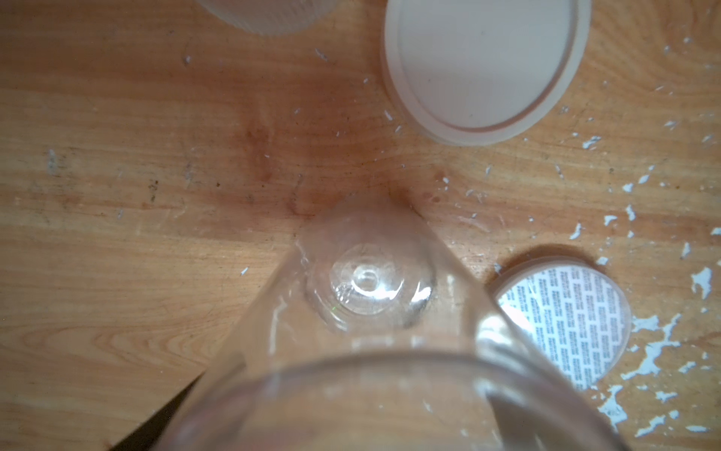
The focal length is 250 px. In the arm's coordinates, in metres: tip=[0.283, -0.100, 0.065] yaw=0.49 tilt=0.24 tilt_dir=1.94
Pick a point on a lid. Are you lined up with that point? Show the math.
Lid: at (481, 61)
Spot straight below the gripper: (362, 289)
Gap right in the picture ≈ 0.049 m
Gap up in the picture ≈ 0.105 m
Picture right, in the arm's axes = (cos(yaw), sin(yaw)) = (cos(0.49), sin(0.49)) = (0.882, 0.471)
Picture up, in the arm's axes = (-sin(yaw), cos(yaw)) = (-0.471, 0.882)
Move = gap right × picture right + gap up × picture up = 0.049 × (0.882, 0.471) + 0.105 × (-0.471, 0.882) = (-0.006, 0.116) m
Goal = tip + move = (0.283, -0.100) + (-0.006, 0.116) = (0.277, 0.016) m
Length of the move = √((-0.006)² + 0.116²) = 0.116 m
Lined up (within 0.02 m)? 0.116 ≥ 0.02, so no
